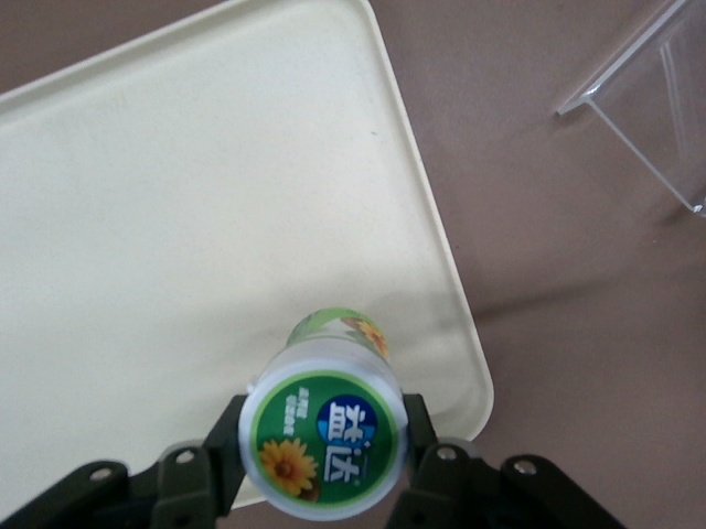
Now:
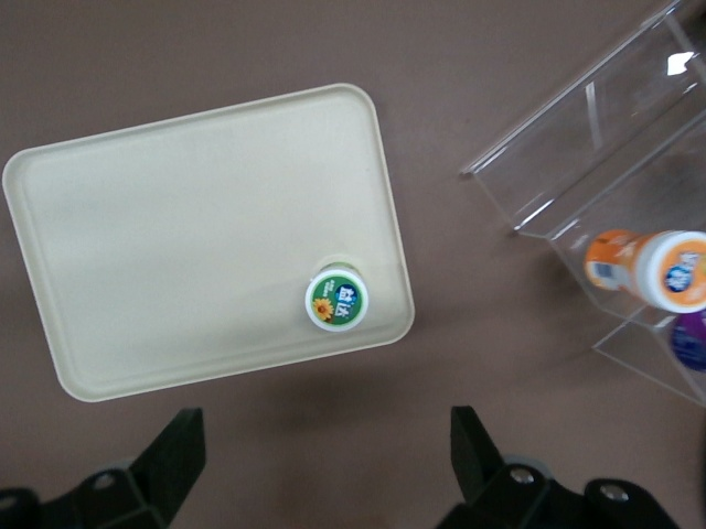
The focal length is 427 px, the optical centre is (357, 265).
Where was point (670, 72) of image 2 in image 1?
out of view
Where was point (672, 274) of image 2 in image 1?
out of view
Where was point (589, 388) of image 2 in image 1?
out of view
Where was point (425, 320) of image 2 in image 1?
[513, 396]
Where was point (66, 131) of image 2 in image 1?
out of view
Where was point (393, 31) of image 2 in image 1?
out of view
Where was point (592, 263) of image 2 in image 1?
out of view
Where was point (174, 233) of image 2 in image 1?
[61, 287]
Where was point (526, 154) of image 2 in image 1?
[690, 55]
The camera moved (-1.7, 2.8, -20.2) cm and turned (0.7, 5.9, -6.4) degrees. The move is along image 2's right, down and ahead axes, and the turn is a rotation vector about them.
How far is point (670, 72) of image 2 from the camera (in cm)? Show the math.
In image 1: out of view, so can't triangulate
Depth by eye ≈ 42.4 cm
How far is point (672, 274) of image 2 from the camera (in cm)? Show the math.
In image 1: out of view, so can't triangulate
Depth by eye ≈ 27.4 cm
